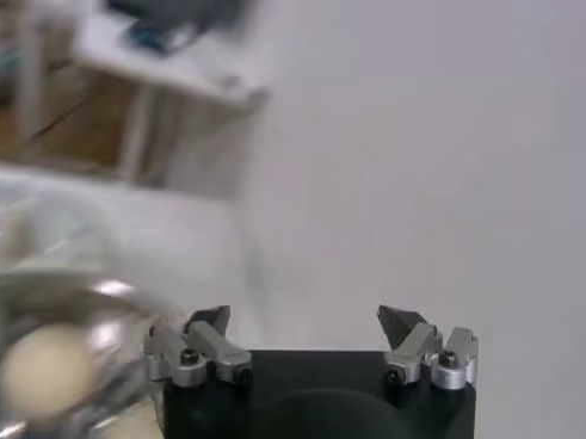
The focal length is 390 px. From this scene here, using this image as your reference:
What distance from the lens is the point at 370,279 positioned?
47.3 cm

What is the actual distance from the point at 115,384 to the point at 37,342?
82mm

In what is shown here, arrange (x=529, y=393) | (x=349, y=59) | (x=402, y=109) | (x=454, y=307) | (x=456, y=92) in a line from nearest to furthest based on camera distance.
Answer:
1. (x=529, y=393)
2. (x=454, y=307)
3. (x=456, y=92)
4. (x=402, y=109)
5. (x=349, y=59)

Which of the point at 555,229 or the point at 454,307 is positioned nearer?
the point at 555,229

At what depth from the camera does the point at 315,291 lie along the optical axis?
576 millimetres

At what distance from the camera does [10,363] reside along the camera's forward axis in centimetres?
31.9

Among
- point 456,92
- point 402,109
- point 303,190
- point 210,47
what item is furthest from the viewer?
point 210,47

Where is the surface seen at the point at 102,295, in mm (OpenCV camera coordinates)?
(-187, 74, 376)

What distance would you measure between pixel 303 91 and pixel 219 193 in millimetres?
385

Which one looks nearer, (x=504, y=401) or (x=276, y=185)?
(x=504, y=401)

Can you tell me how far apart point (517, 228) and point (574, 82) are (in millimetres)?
119

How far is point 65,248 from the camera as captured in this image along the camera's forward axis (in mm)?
609

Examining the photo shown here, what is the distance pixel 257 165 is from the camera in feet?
2.703

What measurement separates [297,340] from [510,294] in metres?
0.352

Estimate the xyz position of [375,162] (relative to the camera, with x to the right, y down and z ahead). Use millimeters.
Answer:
(104, -72, 499)

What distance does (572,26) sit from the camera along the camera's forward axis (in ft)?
1.018

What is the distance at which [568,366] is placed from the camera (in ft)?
0.893

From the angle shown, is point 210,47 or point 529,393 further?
point 210,47

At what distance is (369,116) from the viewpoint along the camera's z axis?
523 mm

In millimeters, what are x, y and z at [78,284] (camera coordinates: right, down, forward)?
(-203, 61, 364)

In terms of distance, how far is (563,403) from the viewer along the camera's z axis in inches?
10.63

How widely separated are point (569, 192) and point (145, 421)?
1.248 feet

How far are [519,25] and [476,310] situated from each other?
0.256 meters
